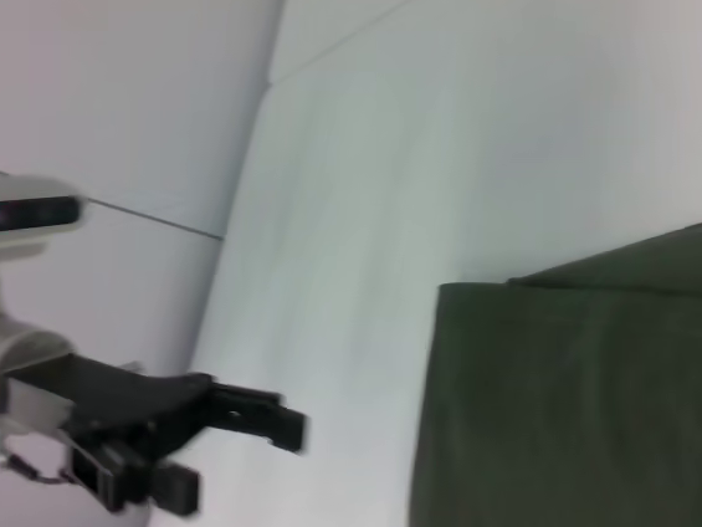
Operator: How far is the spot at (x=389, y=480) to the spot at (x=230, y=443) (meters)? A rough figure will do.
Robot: About 0.30 meters.
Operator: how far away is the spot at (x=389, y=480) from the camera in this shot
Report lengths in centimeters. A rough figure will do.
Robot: About 49 centimeters.
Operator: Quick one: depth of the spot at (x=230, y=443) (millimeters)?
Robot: About 756 millimeters from the camera.
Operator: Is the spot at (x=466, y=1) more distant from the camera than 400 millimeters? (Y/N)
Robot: Y.
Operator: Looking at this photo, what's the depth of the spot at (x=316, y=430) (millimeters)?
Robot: Its depth is about 601 millimeters.
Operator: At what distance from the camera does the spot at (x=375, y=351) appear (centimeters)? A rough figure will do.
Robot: Depth: 55 centimeters.
